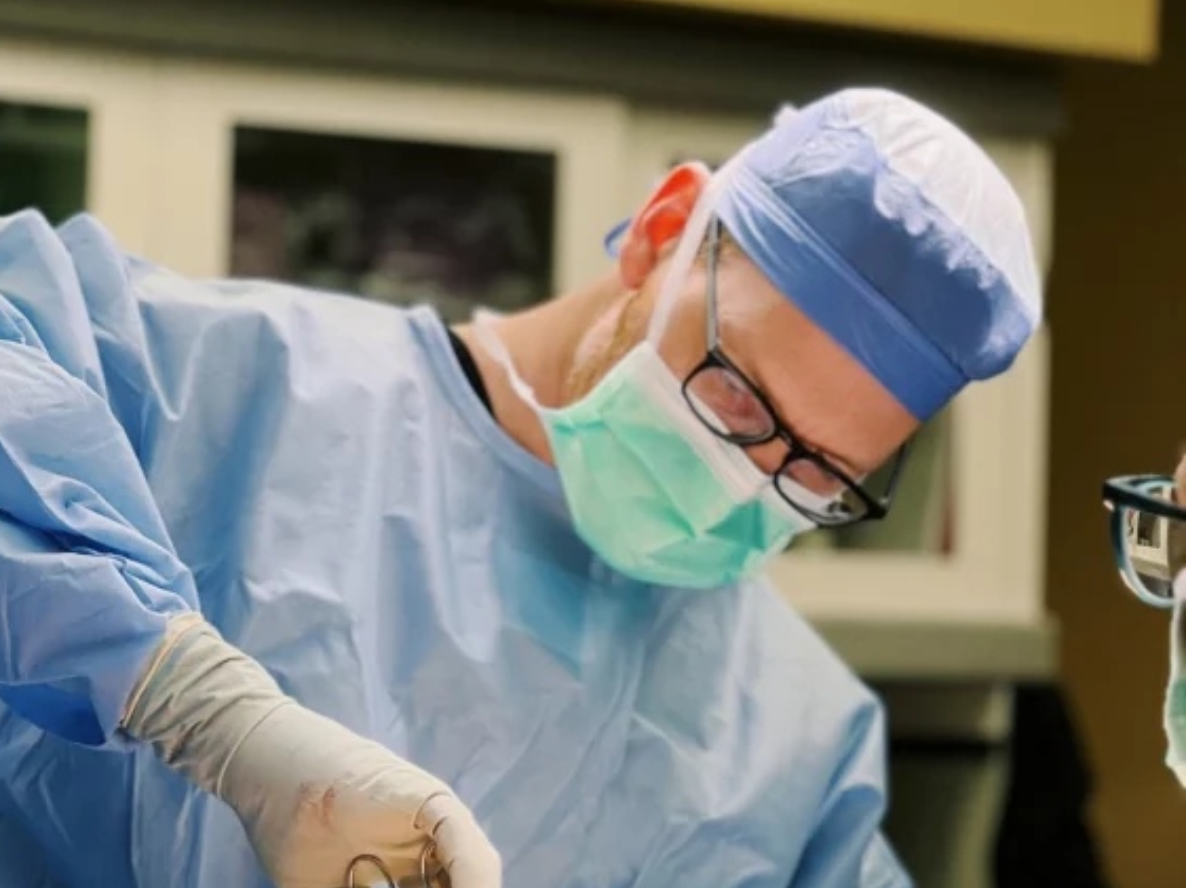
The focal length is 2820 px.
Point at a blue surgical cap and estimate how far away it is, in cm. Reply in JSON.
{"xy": [891, 239], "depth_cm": 141.1}
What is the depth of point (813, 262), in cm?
143.0
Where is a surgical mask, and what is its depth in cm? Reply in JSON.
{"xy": [661, 460], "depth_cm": 147.9}
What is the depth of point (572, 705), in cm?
148.5
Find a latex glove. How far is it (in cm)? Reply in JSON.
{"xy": [321, 811], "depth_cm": 124.3}
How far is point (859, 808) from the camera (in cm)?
154.3
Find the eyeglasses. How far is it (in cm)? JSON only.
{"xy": [767, 427], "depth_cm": 146.6}
